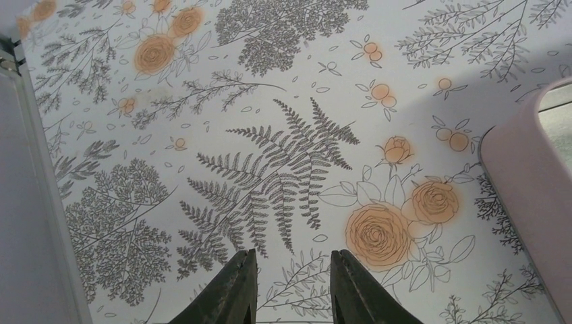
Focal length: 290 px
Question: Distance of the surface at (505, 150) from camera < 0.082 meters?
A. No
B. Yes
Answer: A.

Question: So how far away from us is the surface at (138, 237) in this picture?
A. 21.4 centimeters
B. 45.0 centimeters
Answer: A.

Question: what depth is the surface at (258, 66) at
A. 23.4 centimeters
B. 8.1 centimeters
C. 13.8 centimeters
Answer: A.

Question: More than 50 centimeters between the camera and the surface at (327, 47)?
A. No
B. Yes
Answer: A.

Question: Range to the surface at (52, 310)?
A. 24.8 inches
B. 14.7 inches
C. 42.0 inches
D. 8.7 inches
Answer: D.

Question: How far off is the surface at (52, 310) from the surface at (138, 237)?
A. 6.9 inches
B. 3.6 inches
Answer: B.

